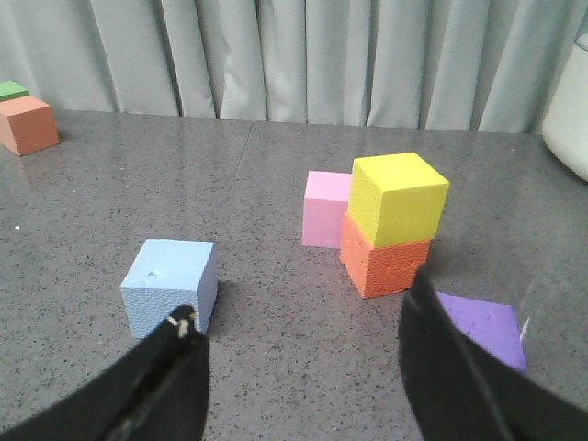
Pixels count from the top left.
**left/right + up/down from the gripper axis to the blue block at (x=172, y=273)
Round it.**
10 centimeters left, 10 centimeters down.

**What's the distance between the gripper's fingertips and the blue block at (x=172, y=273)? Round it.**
Roughly 27 centimeters.

